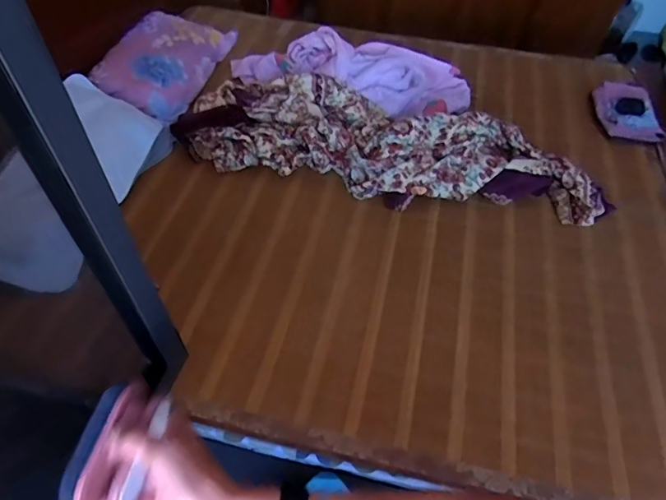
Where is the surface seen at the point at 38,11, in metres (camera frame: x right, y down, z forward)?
(-0.914, -0.738, 1.460)

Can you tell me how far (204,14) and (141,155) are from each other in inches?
35.17

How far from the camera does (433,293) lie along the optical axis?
1171mm

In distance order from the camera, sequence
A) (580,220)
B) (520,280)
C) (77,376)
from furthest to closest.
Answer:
(580,220) > (520,280) > (77,376)

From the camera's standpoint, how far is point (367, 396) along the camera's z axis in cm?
99.4

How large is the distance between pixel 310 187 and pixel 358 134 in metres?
0.233

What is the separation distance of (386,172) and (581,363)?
27.82 inches

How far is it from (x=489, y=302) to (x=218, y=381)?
679mm

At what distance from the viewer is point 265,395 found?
1.033 meters

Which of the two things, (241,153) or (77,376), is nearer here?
(77,376)

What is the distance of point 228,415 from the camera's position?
98.9 centimetres

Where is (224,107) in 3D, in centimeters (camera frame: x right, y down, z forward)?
(-35.2, -46.2, 152.4)

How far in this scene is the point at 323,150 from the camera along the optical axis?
1.417m

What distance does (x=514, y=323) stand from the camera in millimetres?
1145

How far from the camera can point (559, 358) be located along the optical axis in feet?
3.621

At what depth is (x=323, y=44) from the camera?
1.624 m

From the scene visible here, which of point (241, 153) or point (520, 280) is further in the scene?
point (241, 153)

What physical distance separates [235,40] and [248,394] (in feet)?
5.028

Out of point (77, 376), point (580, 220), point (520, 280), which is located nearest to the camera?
point (77, 376)

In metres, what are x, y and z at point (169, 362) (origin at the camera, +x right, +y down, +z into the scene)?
(-0.181, 0.124, 0.522)

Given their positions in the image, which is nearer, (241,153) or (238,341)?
(238,341)

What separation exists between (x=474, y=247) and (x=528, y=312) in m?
0.216

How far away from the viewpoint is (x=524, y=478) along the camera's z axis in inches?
36.14
